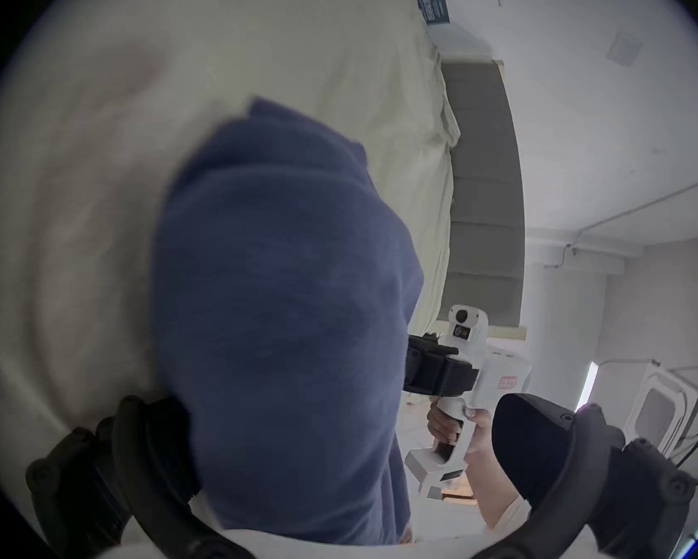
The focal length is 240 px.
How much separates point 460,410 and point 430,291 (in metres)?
0.393

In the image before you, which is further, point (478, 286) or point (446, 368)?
point (478, 286)

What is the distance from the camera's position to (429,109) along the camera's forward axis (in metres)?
0.383

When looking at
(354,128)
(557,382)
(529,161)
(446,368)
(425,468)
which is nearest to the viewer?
(354,128)

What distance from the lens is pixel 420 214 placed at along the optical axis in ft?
1.301

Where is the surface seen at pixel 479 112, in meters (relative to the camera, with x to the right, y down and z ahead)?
(0.472, -0.631, 0.640)

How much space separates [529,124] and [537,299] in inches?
181.72

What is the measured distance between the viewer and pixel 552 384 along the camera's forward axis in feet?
11.352

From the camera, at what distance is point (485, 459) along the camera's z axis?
0.234 m

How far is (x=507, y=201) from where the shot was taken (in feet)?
2.033

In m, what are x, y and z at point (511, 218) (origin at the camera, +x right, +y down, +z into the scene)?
(0.518, -0.198, 0.617)

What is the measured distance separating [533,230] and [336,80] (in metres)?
5.320

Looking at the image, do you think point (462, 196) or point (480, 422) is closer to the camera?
point (480, 422)

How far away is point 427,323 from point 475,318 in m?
0.416

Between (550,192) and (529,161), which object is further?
(550,192)

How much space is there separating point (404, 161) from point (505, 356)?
0.260 m

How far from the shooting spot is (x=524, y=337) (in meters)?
0.622

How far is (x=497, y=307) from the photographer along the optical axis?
64.1 centimetres

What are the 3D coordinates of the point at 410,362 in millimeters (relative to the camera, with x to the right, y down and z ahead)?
(54, 74, 194)

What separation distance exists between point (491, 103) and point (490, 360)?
958 mm

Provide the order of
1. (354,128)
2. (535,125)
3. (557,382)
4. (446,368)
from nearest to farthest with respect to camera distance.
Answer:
(354,128) < (446,368) < (535,125) < (557,382)

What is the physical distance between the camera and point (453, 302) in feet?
2.272

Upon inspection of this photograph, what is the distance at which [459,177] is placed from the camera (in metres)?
0.676
